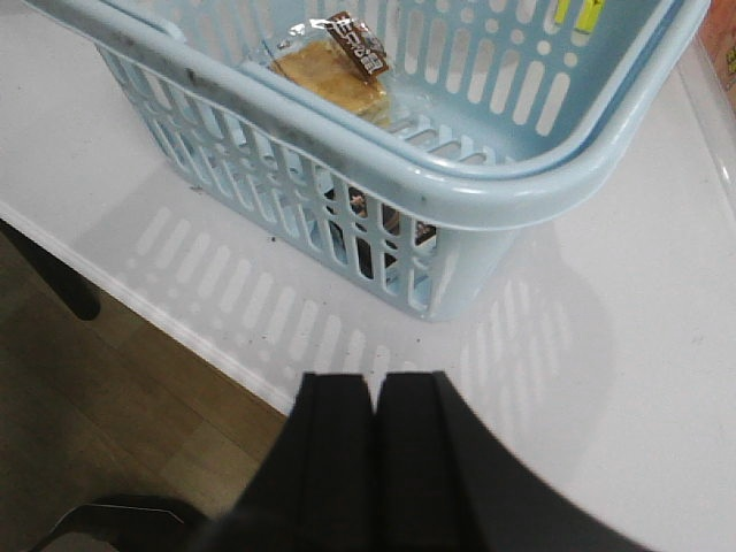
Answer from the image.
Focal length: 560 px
In camera coordinates, the spot at pixel 139,332 has a depth of 1.254 m.
From where the picture was taken, the spot at pixel 93,458 is about 1.126 m away.
The range from the camera to the spot at pixel 47,248 is 0.406 m.
In camera coordinates, the spot at pixel 389,368 has a depth of 0.357 m.
The spot at pixel 369,353 is at a depth of 0.361 m.
The distance separating the spot at pixel 47,248 and the spot at pixel 93,458 is roughly 0.877 m.
In the real scene, the spot at pixel 389,368 and the spot at pixel 27,213 are separated by 0.289 m, point to point.
